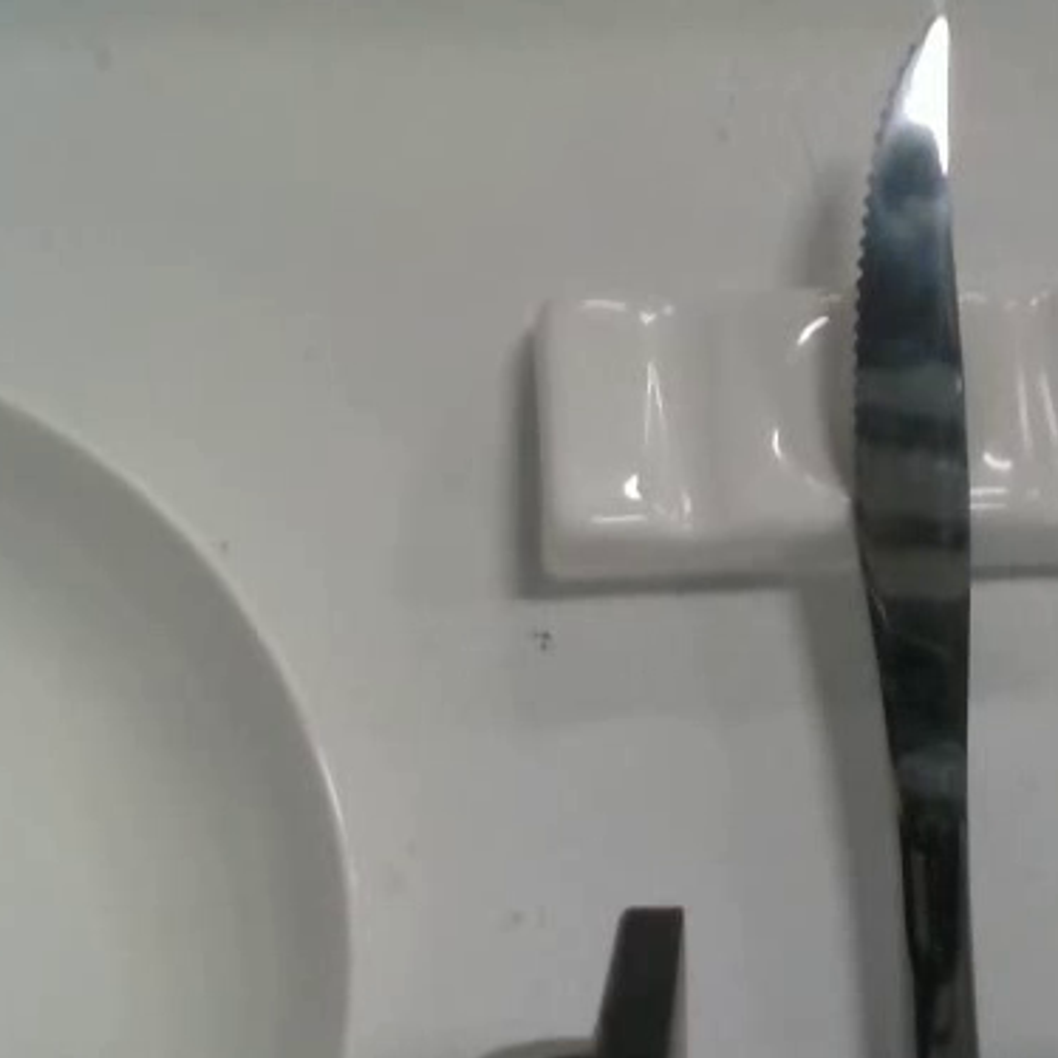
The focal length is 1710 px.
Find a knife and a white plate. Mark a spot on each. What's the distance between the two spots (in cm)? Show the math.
Knife: at (912, 479), depth ~ 25.5 cm
White plate: at (94, 884), depth ~ 25.4 cm
Difference across the image ~ 13.5 cm
Depth difference = 25.5 - 25.4 = 0.1 cm
Total distance = sqrt(difference across the image**2 + depth difference**2) = sqrt(13.5**2 + 0.1**2) = 13.5 cm
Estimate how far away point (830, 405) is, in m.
0.26
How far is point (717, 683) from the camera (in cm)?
27.2
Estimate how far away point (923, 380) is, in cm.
25.5
